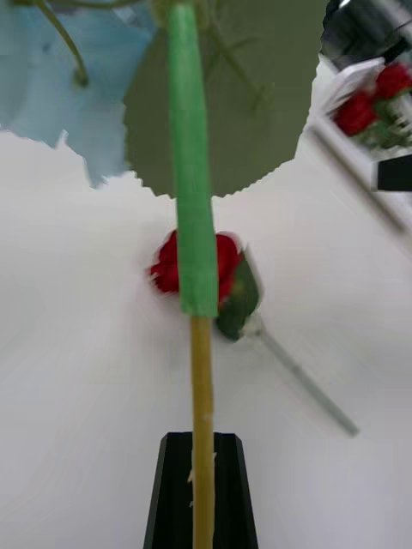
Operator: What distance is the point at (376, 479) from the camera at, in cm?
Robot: 38.2 centimeters
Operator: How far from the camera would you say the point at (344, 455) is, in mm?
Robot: 375 millimeters
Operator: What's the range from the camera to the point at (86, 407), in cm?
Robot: 27.2 centimeters
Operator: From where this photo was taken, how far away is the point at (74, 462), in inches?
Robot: 9.9 inches
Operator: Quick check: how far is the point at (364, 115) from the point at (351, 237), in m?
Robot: 0.306 meters
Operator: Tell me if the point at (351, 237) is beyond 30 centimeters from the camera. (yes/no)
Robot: yes
